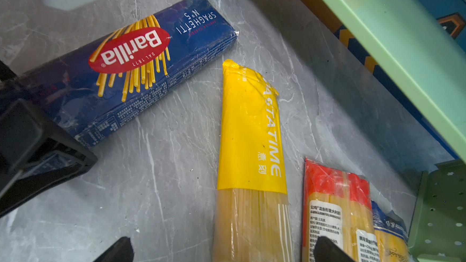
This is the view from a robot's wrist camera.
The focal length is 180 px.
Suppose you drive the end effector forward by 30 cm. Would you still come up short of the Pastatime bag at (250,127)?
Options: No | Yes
No
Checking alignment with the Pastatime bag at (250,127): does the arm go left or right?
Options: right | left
right
